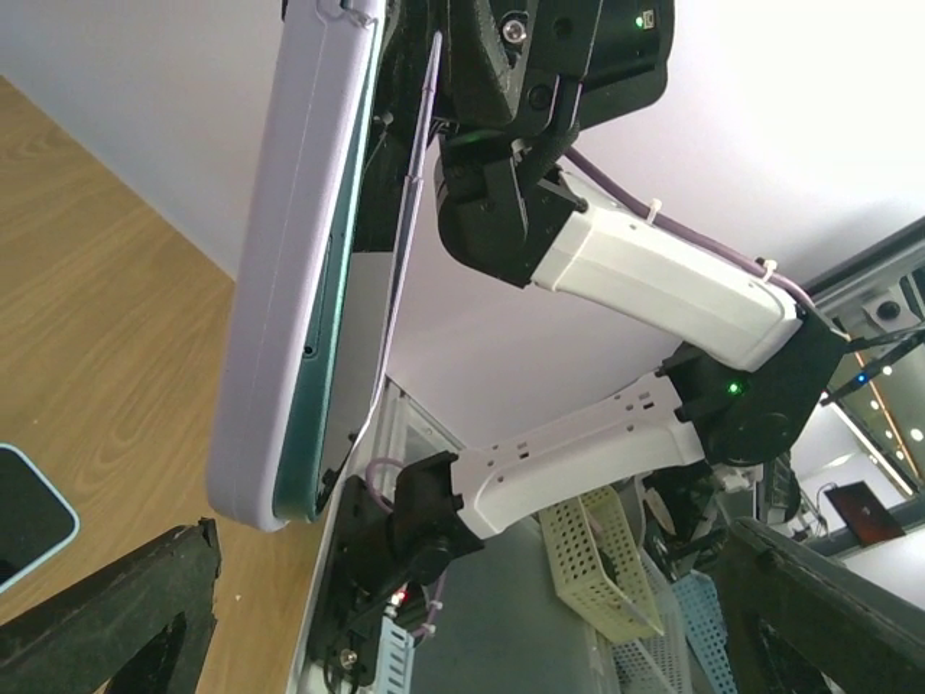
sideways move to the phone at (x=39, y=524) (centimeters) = left 25
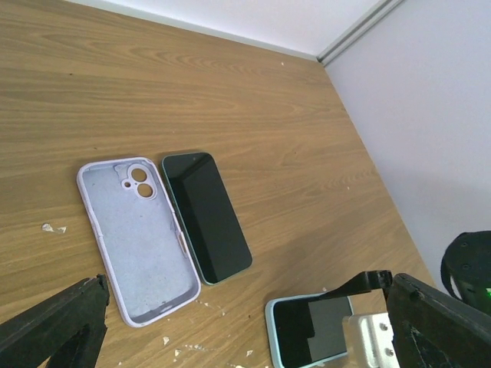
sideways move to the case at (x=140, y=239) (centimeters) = left 10
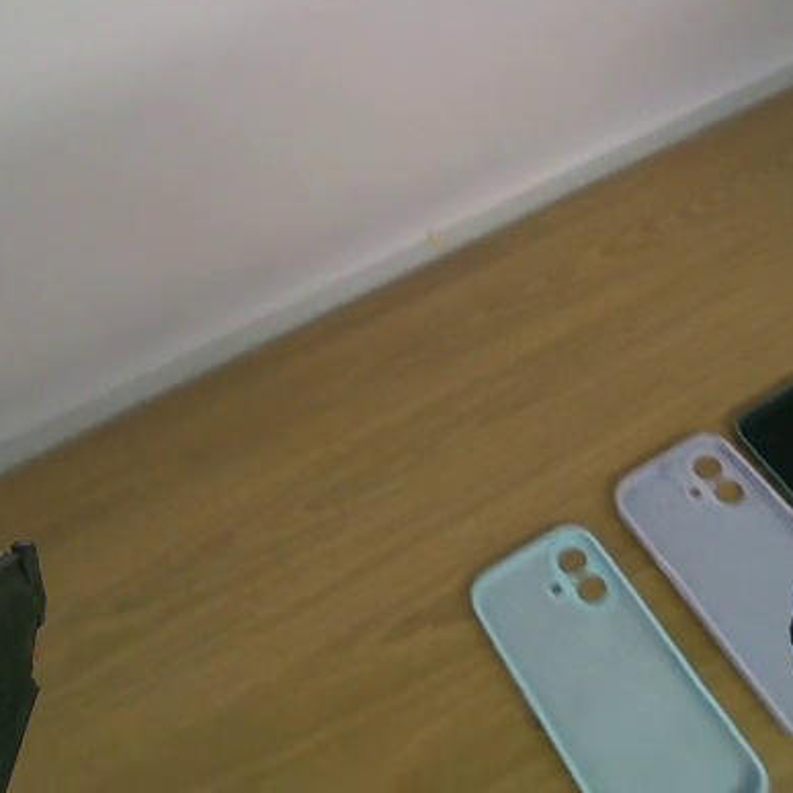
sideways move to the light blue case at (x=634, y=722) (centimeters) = right 11
